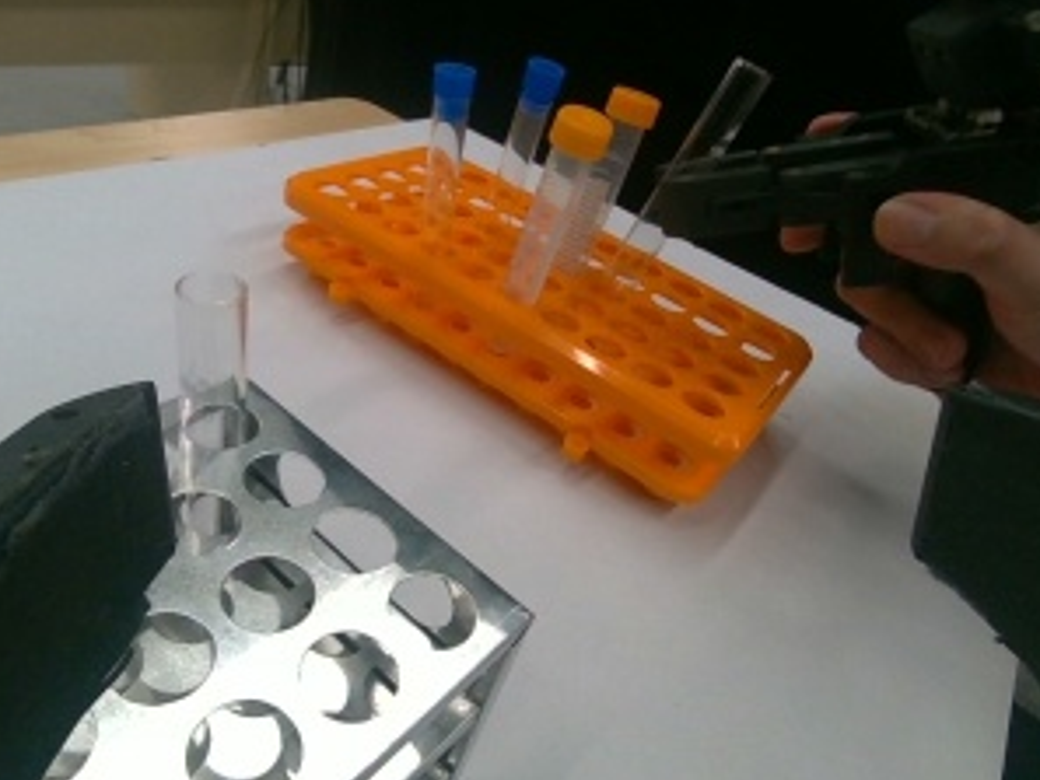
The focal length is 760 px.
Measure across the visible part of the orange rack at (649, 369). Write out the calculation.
True size ≈ 24.0 cm
Edges: (289, 187), (759, 435)
Size in the image = √((759 - 289)² + (435 - 187)²) = 531 px
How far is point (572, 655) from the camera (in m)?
0.248
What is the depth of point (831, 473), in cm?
36.6
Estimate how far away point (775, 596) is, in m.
0.292
